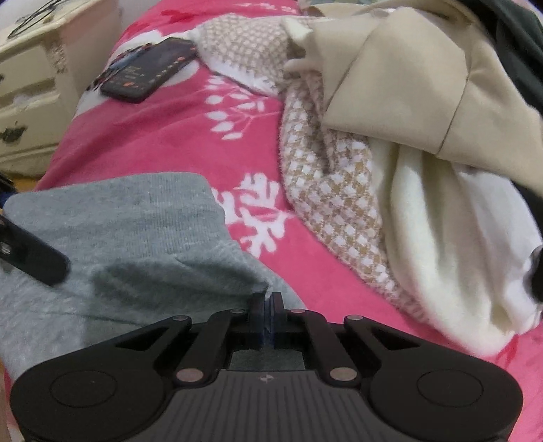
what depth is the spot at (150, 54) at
The depth is 0.308 m.
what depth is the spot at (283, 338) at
The depth is 0.095 m.
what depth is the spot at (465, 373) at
The depth is 0.046 m.
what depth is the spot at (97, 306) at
The depth is 0.127 m.
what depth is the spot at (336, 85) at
The depth is 0.218 m.
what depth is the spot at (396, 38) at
The depth is 0.184 m.
